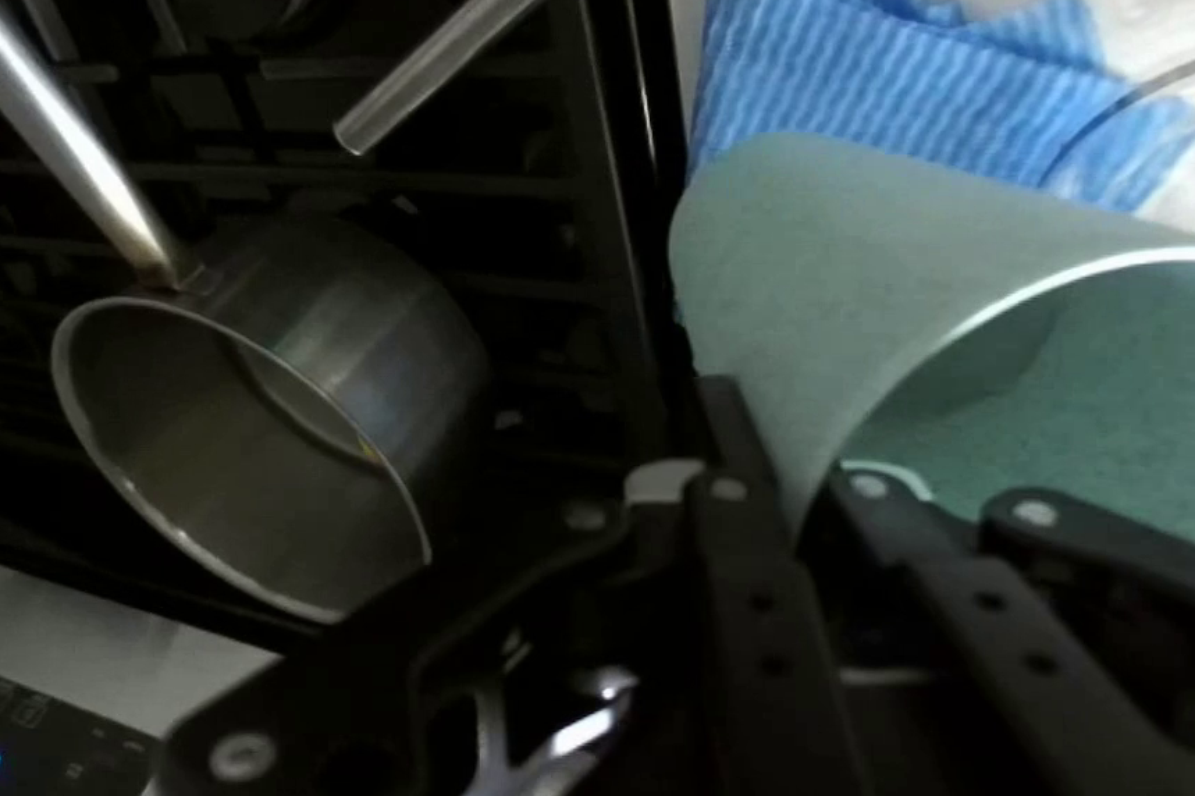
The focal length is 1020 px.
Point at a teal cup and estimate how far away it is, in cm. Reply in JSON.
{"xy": [868, 270], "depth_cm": 14.9}
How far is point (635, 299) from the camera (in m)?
0.43
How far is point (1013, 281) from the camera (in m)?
0.13
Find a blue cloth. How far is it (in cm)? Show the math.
Position in the image: (850, 59)
Endpoints: (703, 43), (1127, 82)
Apparent size = √((1127 - 703)² + (82 - 43)²) = 426 px
Actual size ≈ 13.6 cm
Depth = focal length × actual size / apparent size = 1020 × 13.6 / 426 = 32.6 cm
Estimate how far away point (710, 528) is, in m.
0.12
